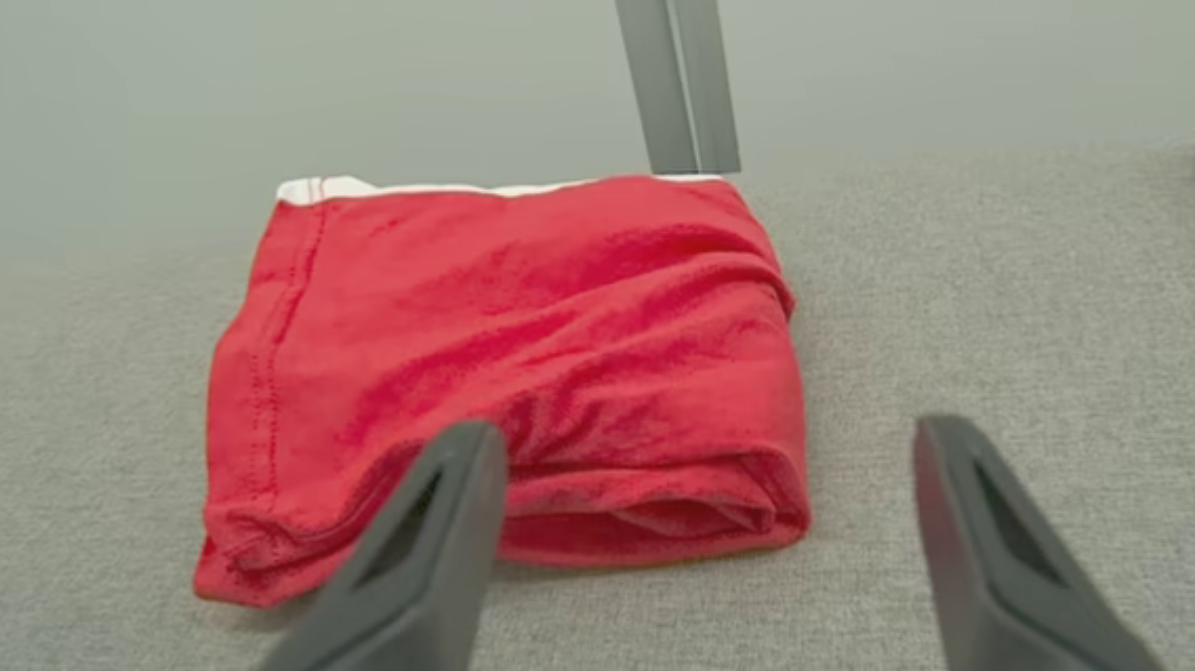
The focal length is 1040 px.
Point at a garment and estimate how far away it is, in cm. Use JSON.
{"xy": [552, 310], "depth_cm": 30.6}
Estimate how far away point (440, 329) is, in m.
0.306
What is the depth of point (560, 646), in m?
0.257
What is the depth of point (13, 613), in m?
0.309
